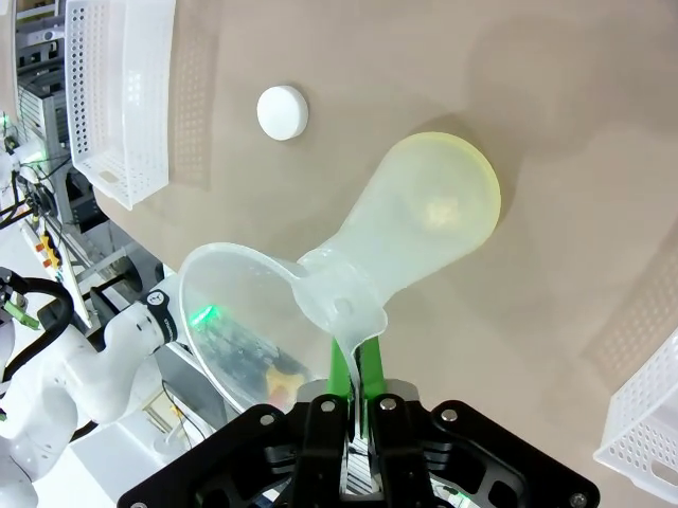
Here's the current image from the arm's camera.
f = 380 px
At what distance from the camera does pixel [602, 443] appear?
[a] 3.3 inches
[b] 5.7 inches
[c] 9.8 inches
c
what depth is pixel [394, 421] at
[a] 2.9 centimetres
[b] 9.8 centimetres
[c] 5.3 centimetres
b
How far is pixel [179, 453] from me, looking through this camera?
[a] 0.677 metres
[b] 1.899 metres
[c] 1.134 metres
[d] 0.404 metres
c
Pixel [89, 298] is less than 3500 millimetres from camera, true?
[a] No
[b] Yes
b
